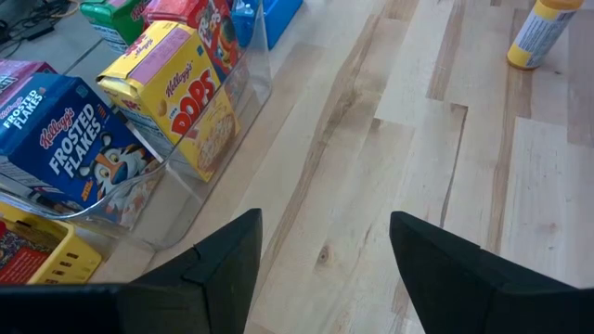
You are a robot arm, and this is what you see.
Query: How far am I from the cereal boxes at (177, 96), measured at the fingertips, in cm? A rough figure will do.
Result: 17 centimeters
